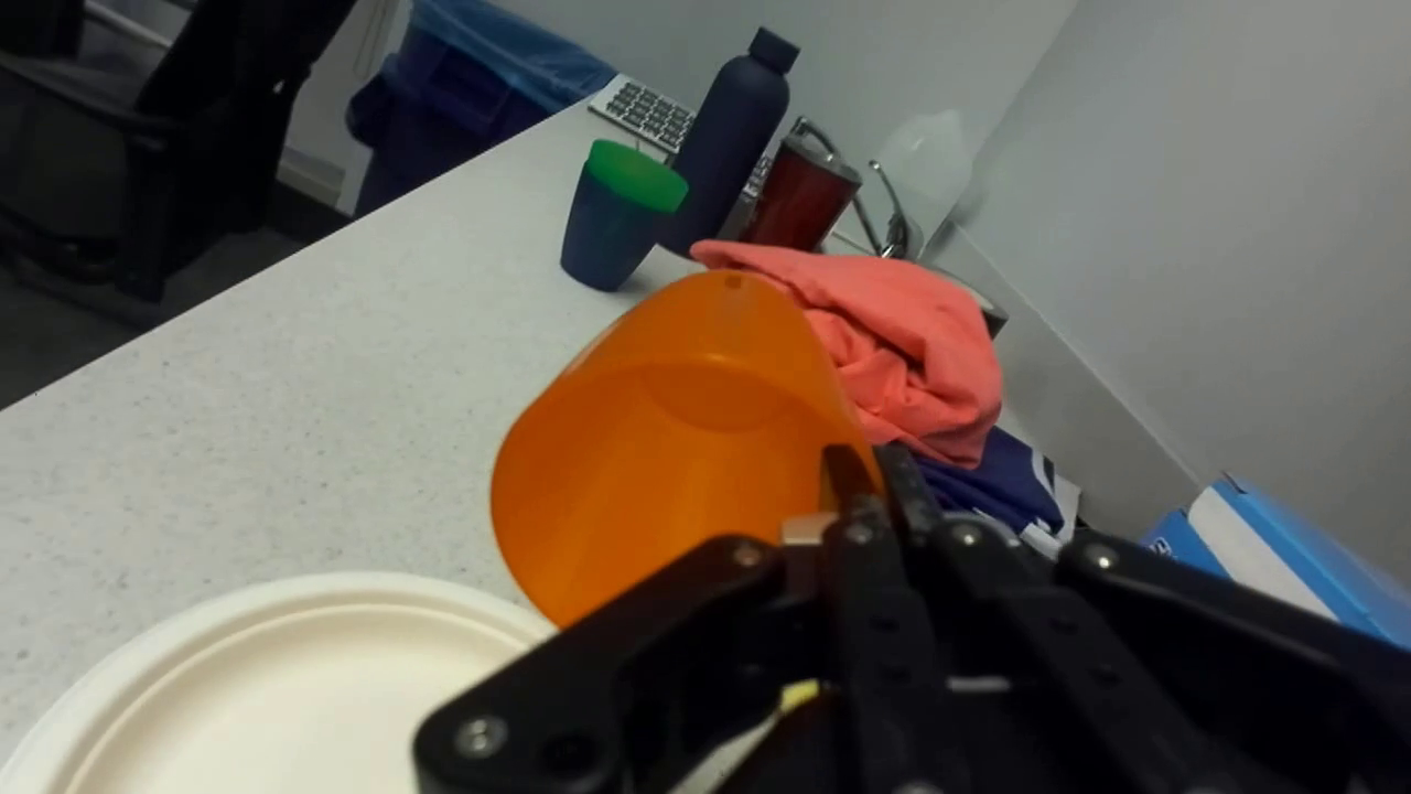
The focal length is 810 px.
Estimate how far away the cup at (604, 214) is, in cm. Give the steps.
Actual size ~ 6.7 cm
Edge pixels: (574, 199), (655, 240)
Size in pixels = sqrt((655 - 574)**2 + (240 - 199)**2) = 91 px
Distance from the camera = focal length * actual size / size in pixels = 810 * 6.7 / 91 = 59.6 cm
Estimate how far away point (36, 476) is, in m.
0.258
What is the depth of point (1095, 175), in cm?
112.6
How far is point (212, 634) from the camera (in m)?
0.219
